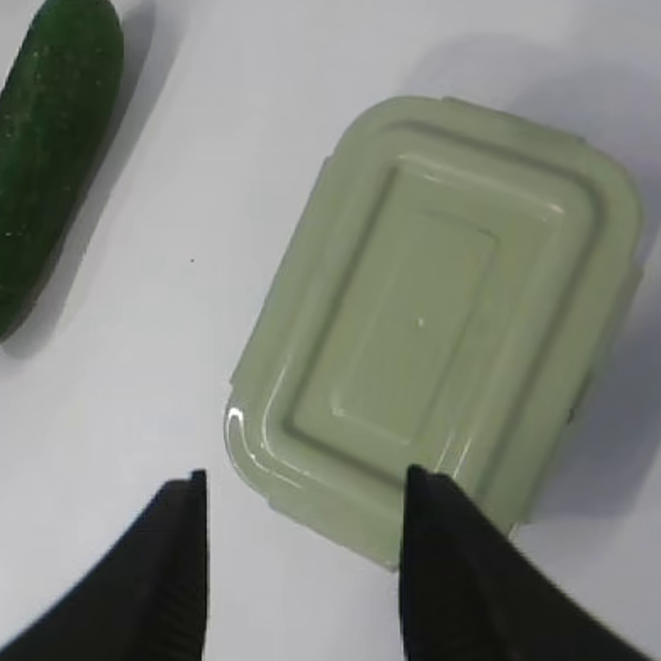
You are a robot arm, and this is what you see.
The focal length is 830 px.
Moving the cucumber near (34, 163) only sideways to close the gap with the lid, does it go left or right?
right

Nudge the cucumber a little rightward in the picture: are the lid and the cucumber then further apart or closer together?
closer together

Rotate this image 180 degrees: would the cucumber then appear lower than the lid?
yes

